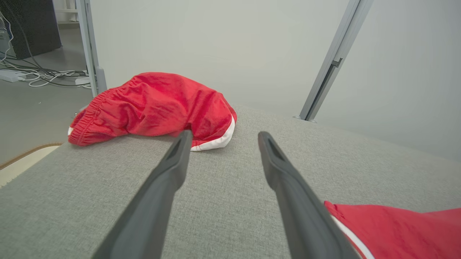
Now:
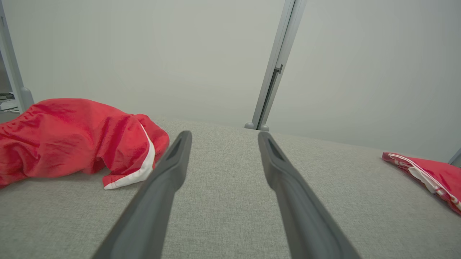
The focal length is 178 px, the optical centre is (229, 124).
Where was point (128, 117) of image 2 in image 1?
[214, 92]
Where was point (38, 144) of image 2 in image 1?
[142, 107]
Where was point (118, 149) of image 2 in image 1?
[205, 117]
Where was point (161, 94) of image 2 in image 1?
[214, 80]
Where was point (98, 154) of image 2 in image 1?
[189, 120]
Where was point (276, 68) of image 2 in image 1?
[333, 61]
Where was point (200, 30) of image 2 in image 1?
[260, 20]
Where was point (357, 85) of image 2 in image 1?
[423, 86]
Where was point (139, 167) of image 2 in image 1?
[222, 135]
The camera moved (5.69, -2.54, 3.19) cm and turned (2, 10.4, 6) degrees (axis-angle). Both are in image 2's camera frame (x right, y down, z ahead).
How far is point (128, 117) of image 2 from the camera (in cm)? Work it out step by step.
Match in image 1: (214, 92)
Lens distortion: small
Without the rotation = (214, 92) rotated by (-2, -10.4, -6) degrees = (178, 101)
Disparity in x = 178 - 128 = 50 px
Pixels from centre = 178 - 229 = -51 px
Depth = (focal length × move right - pixels from centre × move ahead) / disparity = (178 × 5.69 - (-51) × 3.19) / 50 = (1012.82 - (-162.69)) / 50 = 1175.51 / 50 = 23.5 cm
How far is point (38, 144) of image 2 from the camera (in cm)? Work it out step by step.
Match in image 1: (142, 107)
Lens distortion: too large to triangulate
Depth by eye ≈ 20.8 cm
